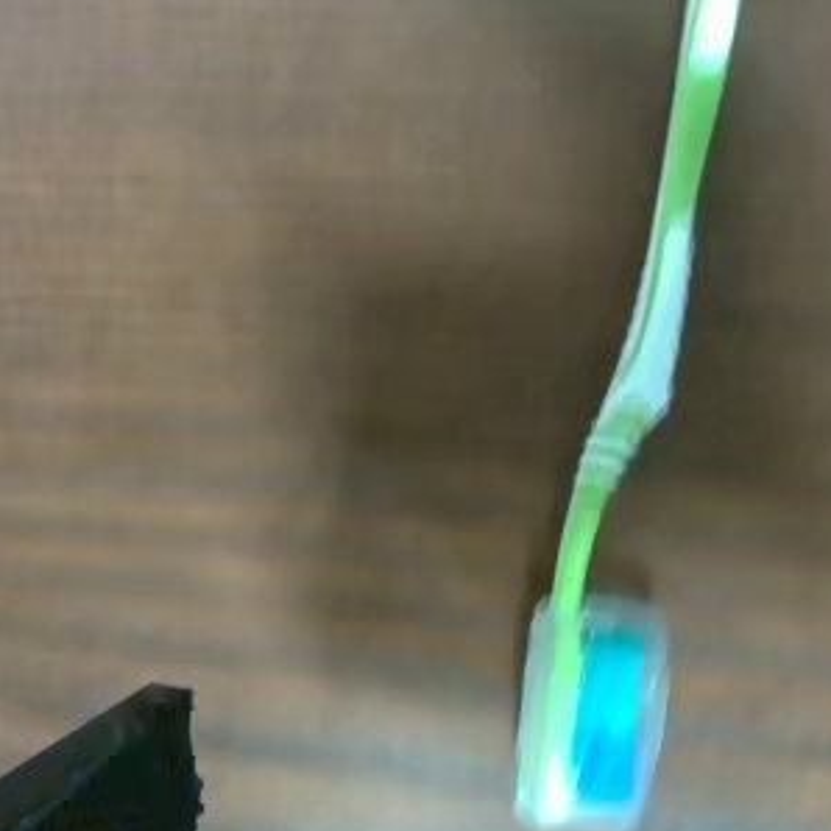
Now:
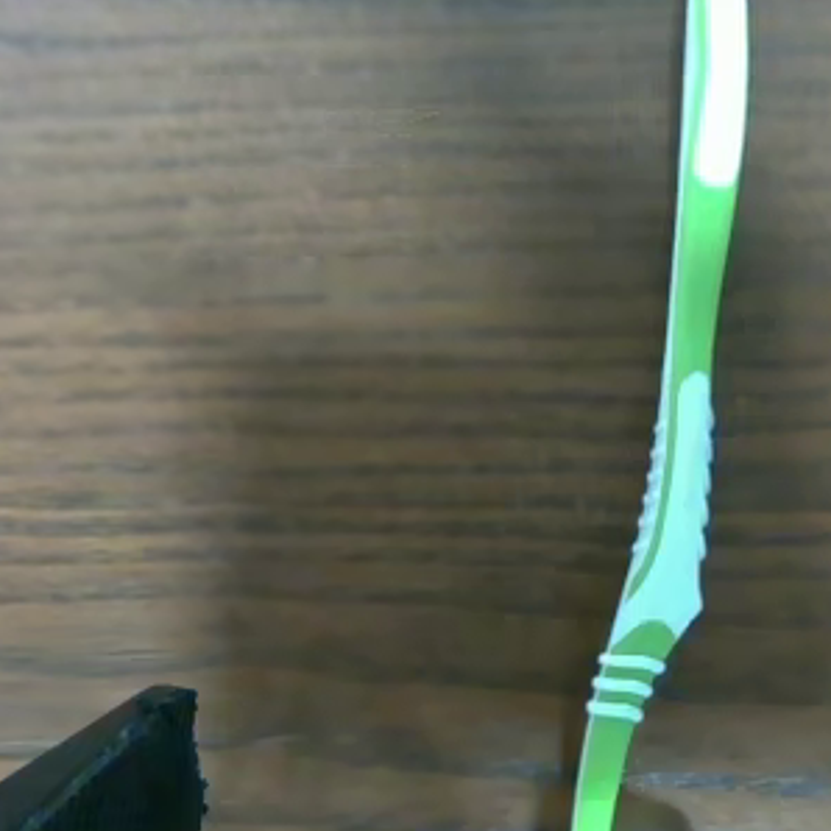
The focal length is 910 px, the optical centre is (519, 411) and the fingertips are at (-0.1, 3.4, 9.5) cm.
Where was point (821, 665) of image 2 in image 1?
[765, 455]
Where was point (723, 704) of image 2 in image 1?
[685, 482]
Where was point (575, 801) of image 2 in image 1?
[561, 545]
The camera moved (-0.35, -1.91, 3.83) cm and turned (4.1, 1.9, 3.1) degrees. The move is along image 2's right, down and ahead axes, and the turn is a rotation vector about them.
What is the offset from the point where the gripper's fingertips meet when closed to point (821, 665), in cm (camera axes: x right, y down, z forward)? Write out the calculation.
In image 1: (765, 455)
Lens distortion: small
Without the rotation = (765, 455) rotated by (-4.1, -1.9, -3.1) degrees = (738, 507)
Shift in y = 507 - 665 = -158 px
Pixels from centre = 507 - 411 = 96 px
Depth = (focal length * move down - pixels from centre * move ahead) / shift = (910 * (-1.91) - 96 * 3.83) / (-158) = (-1738.1 - 367.68) / (-158) = -2105.78 / (-158) = 13.3 cm
Right of the camera = (x - centre x) * depth / focal length = (821 - 519) * 13.3 / 910 = 4.4 cm
Down from the camera = (y - centre y) * depth / focal length = (665 - 411) * 13.3 / 910 = 3.7 cm
Offset = (right, down, depth) - fingertips = (4.4, 3.7, 13.3) - (-0.1, 3.4, 9.5) = (4.5, 0.3, 3.8) cm
Between the fingers? no
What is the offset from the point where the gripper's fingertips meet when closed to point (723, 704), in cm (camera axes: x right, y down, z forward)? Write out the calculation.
In image 1: (685, 482)
Lens distortion: small
Without the rotation = (685, 482) rotated by (-4.1, -1.9, -3.1) degrees = (661, 539)
Shift in y = 539 - 704 = -165 px
Pixels from centre = 539 - 411 = 128 px
Depth = (focal length * move down - pixels from centre * move ahead) / shift = (910 * (-1.91) - 128 * 3.83) / (-165) = (-1738.1 - 490.24) / (-165) = -2228.34 / (-165) = 13.5 cm
Right of the camera = (x - centre x) * depth / focal length = (723 - 519) * 13.5 / 910 = 3.0 cm
Down from the camera = (y - centre y) * depth / focal length = (704 - 411) * 13.5 / 910 = 4.3 cm
Offset = (right, down, depth) - fingertips = (3.0, 4.3, 13.5) - (-0.1, 3.4, 9.5) = (3.1, 0.9, 4.0) cm
Between the fingers? no
